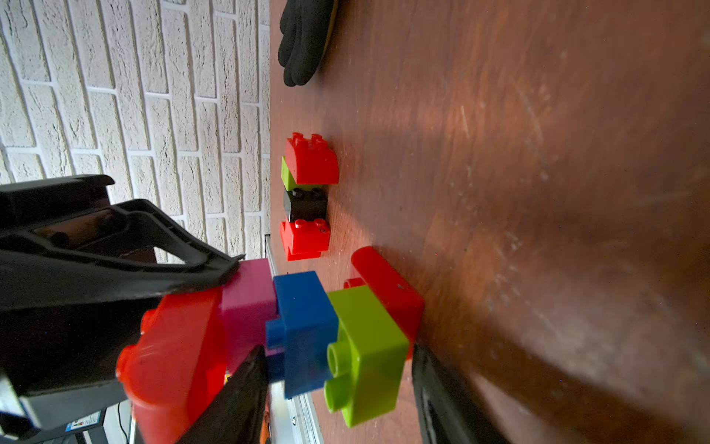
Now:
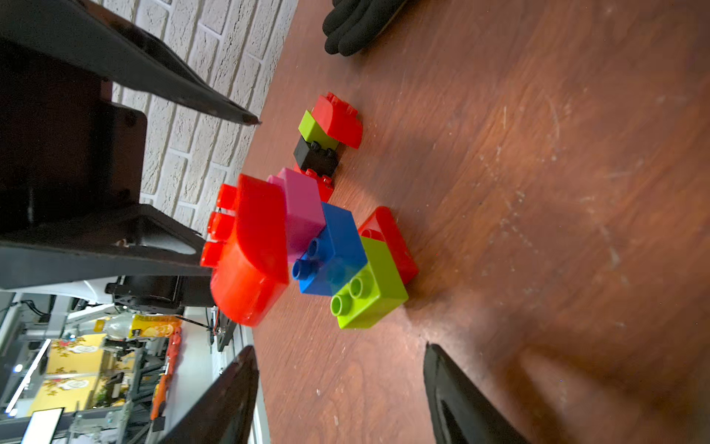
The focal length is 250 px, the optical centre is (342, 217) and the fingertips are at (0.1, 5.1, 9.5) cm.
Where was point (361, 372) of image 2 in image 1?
out of view
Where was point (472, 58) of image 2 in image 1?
[410, 49]
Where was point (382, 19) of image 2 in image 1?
[320, 34]
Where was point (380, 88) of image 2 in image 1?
[341, 109]
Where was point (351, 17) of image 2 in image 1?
[295, 44]
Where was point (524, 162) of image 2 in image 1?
[505, 186]
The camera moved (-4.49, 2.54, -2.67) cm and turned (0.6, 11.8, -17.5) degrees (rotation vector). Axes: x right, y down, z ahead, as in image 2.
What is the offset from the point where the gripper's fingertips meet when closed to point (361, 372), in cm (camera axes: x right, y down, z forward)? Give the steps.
In image 1: out of view, so can't triangulate
Depth: about 15.2 cm
Right of the camera: about 1.1 cm
Down from the camera: about 8.8 cm
Offset = (right, down, depth) - fingertips = (1.1, 8.8, 15.2) - (0.1, 5.1, 9.5) = (1.0, 3.7, 5.7) cm
Between the fingers? no
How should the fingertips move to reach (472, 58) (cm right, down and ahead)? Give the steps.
In image 1: (410, 49)
Lens distortion: small
Without the rotation = (410, 49) rotated by (-0.6, -11.8, 17.5) degrees = (401, 80)
Disparity in x = 401 - 472 = -71 px
Pixels from centre = 401 - 342 = 59 px
Depth = (focal length * move right - pixels from centre * move ahead) / disparity = (250 * (-4.49) - 59 * (-2.67)) / (-71) = (-1122.5 - (-157.53)) / (-71) = -964.97 / (-71) = 13.6 cm
Right of the camera: about 7.1 cm
Down from the camera: about -8.2 cm
Offset = (right, down, depth) - fingertips = (7.1, -8.2, 13.6) - (0.1, 5.1, 9.5) = (7.0, -13.3, 4.1) cm
Between the fingers? no
